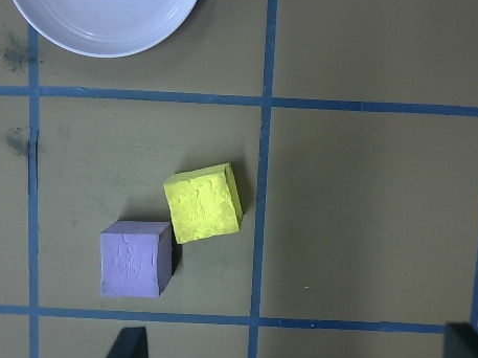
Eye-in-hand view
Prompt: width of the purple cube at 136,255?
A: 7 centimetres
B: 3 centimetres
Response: A: 7 centimetres

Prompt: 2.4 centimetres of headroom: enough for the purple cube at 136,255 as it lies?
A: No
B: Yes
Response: A: No

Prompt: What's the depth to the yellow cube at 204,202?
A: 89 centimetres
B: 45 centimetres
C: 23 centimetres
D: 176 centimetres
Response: B: 45 centimetres

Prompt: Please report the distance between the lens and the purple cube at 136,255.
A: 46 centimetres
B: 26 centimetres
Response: A: 46 centimetres

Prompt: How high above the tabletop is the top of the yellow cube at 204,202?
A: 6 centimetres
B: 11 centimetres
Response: A: 6 centimetres

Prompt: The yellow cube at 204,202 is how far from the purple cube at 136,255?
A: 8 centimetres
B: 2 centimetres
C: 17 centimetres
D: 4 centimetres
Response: A: 8 centimetres

